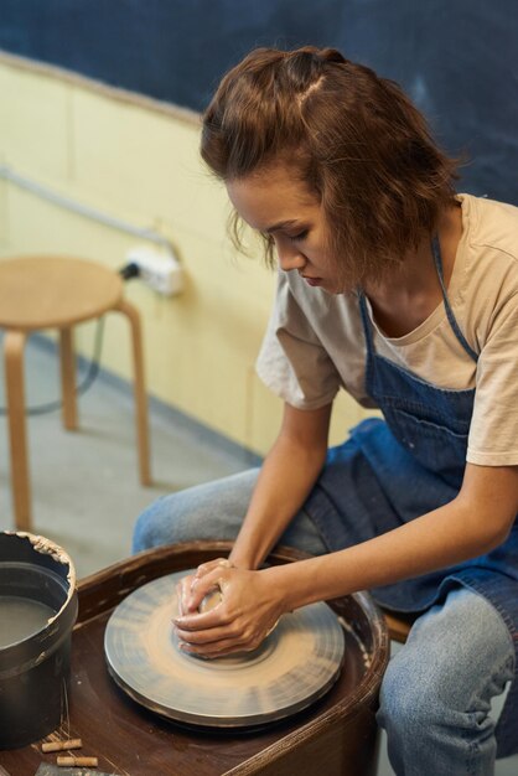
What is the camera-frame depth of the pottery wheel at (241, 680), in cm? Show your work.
Edge pixels: (105, 628), (335, 681)
Real size across the line of sight ≈ 30.0 cm
Size in the image = √((335 − 105)² + (681 − 628)²) = 236 px
Focal length ≈ 1060 px
Distance = focal length × real size / size in the image = 1060 × 30.0 / 236 = 134.7 cm
